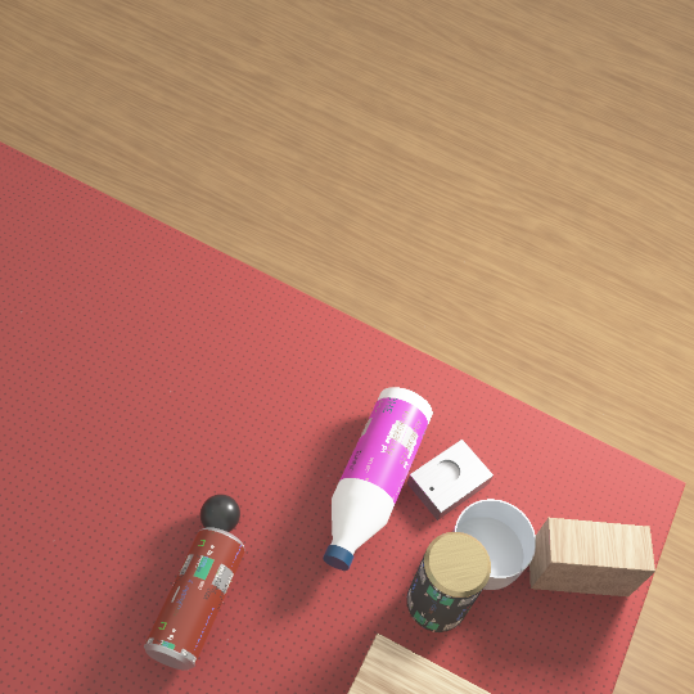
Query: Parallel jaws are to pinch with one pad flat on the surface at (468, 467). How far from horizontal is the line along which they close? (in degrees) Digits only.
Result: 90
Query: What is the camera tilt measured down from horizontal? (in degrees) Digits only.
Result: 56
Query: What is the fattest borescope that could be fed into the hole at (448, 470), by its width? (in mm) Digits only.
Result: 28
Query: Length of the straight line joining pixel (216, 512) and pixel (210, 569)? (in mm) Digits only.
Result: 68
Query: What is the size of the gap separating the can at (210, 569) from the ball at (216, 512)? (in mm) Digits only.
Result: 4
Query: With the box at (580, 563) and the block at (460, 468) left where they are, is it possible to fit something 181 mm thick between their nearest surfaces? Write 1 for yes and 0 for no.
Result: 0
